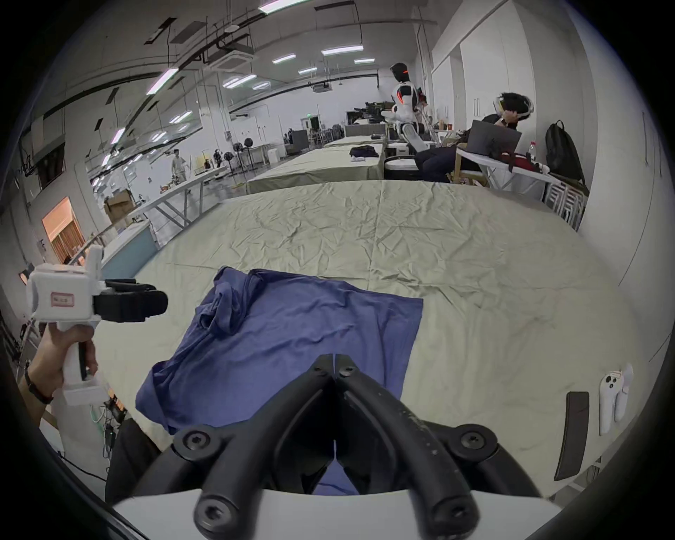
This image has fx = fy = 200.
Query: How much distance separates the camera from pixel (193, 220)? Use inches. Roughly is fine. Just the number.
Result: 39
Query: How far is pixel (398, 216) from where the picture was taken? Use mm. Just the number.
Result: 613
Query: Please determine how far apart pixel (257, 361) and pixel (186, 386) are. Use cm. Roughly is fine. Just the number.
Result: 15
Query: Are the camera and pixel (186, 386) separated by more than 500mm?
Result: No.
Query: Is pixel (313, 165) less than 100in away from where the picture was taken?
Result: Yes.
